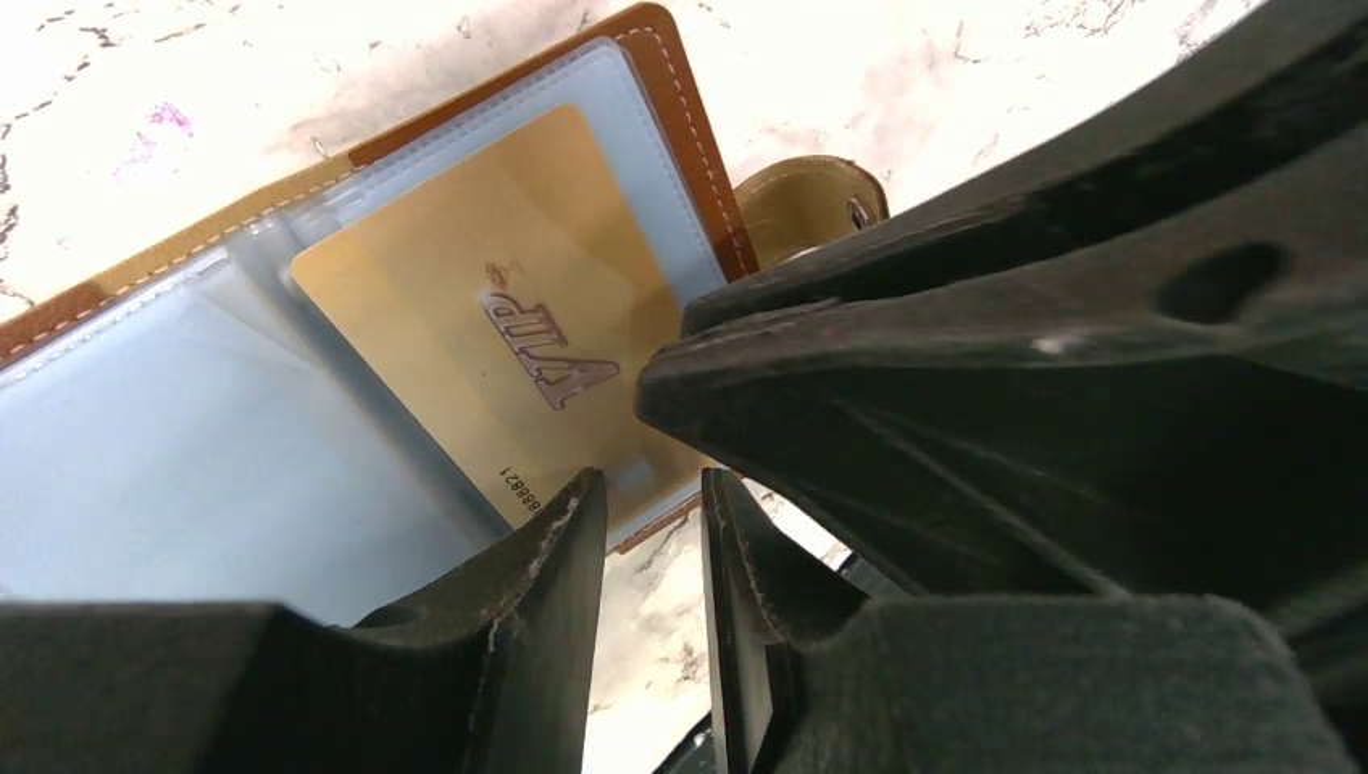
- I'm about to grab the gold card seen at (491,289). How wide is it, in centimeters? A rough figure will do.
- roughly 5 cm
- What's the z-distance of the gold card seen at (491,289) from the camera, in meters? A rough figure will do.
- roughly 0.12 m
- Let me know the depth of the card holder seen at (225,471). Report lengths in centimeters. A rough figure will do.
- roughly 11 cm
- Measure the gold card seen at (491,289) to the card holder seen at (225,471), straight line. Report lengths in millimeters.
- roughly 51 mm
